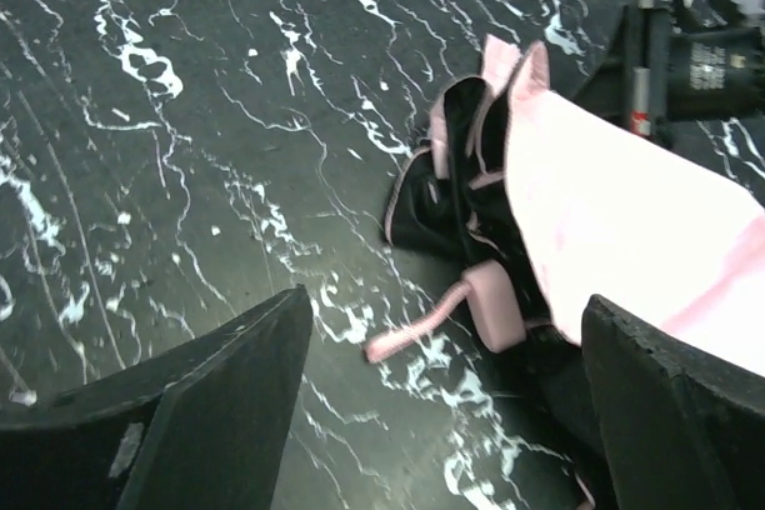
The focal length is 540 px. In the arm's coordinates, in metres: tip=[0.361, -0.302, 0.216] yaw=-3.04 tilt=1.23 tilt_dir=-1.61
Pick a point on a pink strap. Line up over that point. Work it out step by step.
Pink strap: at (395, 340)
Where the gripper would land: (324, 367)
Offset right in the picture ≈ 0.042 m
Offset up in the picture ≈ 0.018 m
Picture right, in the arm's axes = (cos(yaw), sin(yaw)) = (cos(-3.04), sin(-3.04)) = (-0.995, -0.101)
Picture up, in the arm's axes = (-sin(yaw), cos(yaw)) = (0.101, -0.995)
Move = offset right × picture right + offset up × picture up = 0.042 × (-0.995, -0.101) + 0.018 × (0.101, -0.995) = (-0.040, -0.022) m
Target = tip + move = (0.361, -0.302) + (-0.040, -0.022) = (0.321, -0.324) m
Distance to move = √((-0.040)² + (-0.022)²) = 0.046 m
Already lined up (within 0.02 m)? 0.046 ≥ 0.02, so no
